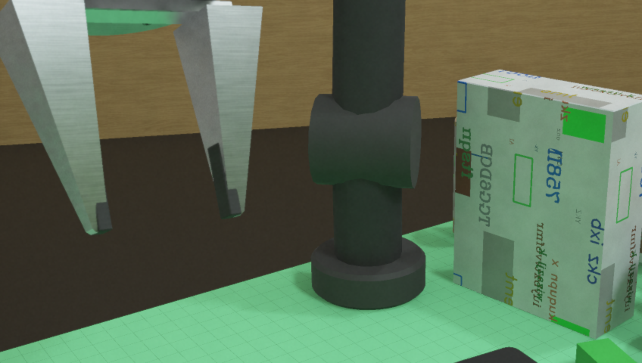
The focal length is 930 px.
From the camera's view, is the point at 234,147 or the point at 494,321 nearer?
the point at 234,147

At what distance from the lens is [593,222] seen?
758mm

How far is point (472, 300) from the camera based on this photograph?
33.89 inches

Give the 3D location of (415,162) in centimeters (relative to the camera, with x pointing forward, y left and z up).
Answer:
(83.9, -8.5, 1.8)

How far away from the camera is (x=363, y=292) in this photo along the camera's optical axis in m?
0.839

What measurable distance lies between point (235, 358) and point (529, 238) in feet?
0.902

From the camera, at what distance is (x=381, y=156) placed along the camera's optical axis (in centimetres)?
80.5

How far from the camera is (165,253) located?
2525 millimetres

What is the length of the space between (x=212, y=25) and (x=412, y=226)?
229.2 centimetres

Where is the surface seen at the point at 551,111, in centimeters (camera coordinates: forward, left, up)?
(76.2, -19.0, 5.8)

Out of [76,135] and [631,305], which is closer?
[76,135]

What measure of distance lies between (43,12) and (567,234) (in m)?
0.541

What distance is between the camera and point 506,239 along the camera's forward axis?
83.2 cm

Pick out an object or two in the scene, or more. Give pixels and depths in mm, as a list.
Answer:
- box (549, 197): 785 mm

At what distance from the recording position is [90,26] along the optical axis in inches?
16.16

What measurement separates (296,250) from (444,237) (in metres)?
1.535

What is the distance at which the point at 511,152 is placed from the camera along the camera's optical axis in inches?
31.66
